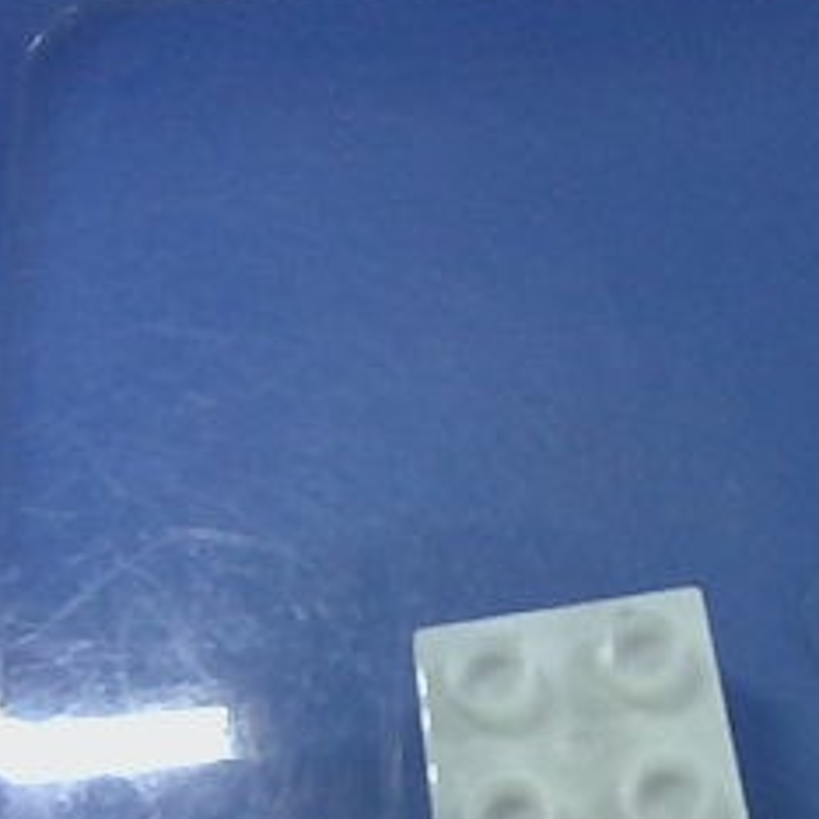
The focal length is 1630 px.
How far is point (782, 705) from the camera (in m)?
0.191
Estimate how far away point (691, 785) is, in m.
0.166
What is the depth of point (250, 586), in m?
0.202
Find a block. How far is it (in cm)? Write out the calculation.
Location: (572, 722)
Edge pixels: (431, 795), (728, 745)
Apparent size = sqrt((728 - 431)^2 + (795 - 745)^2) = 301 px
Actual size: about 3.1 cm
Depth = focal length * actual size / apparent size = 1630 * 3.1 / 301 = 16.8 cm
